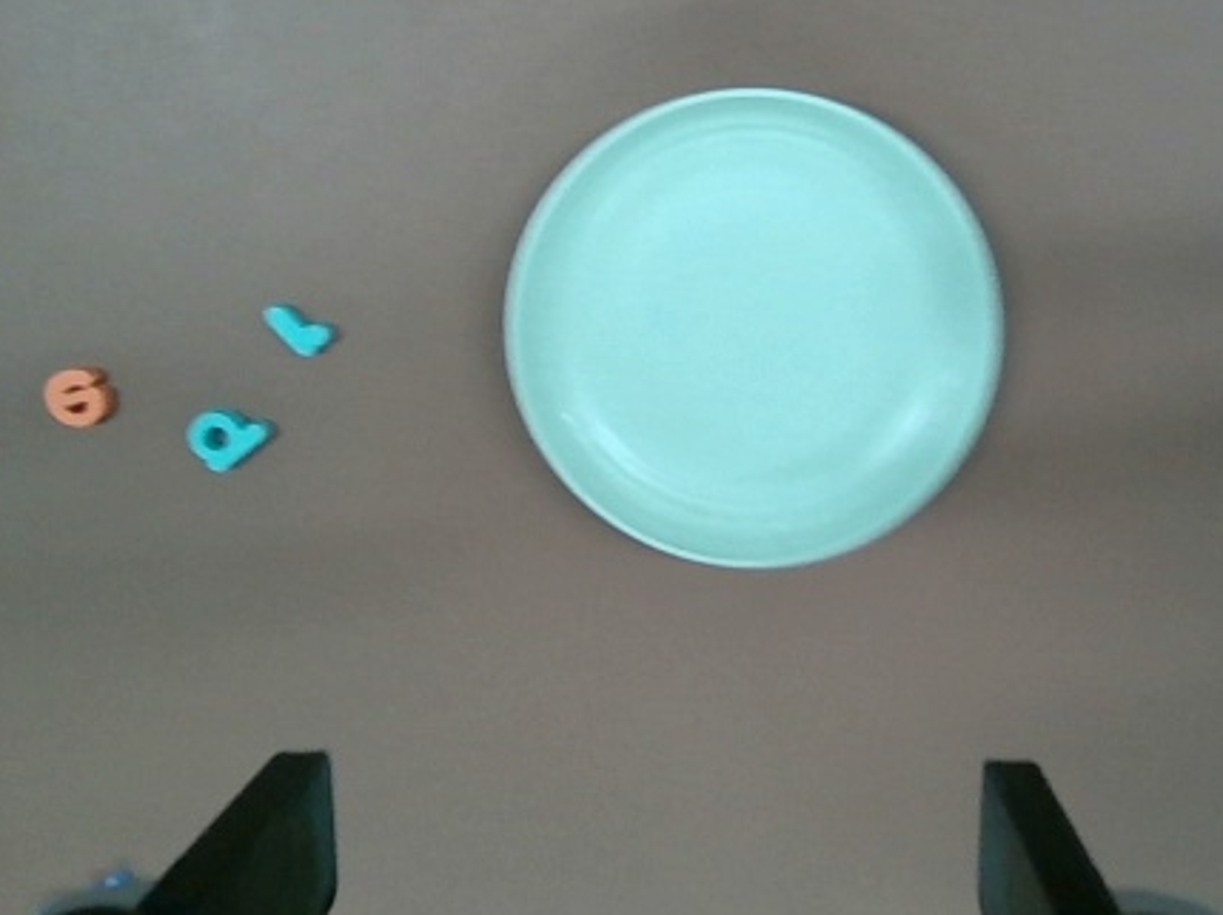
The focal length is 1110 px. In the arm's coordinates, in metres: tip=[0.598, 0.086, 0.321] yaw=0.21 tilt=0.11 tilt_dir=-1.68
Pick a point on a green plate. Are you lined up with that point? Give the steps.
Green plate: at (756, 326)
Going straight down, the gripper lands at: (734, 357)
Gap right in the image ≈ 0.010 m
Gap up in the image ≈ 0.013 m
Image right, in the arm's axes = (cos(yaw), sin(yaw)) = (cos(0.21), sin(0.21)) = (0.978, 0.208)
Image up, in the arm's axes = (-sin(yaw), cos(yaw)) = (-0.208, 0.978)
Move = gap right * image right + gap up * image up = 0.010 * (0.978, 0.208) + 0.013 * (-0.208, 0.978) = (0.007, 0.015) m
Goal = tip + move = (0.598, 0.086) + (0.007, 0.015) = (0.605, 0.101) m
Distance to move = sqrt(0.007^2 + 0.015^2) = 0.017 m
Lined up (within 0.02 m)? 0.017 < 0.02, so yes
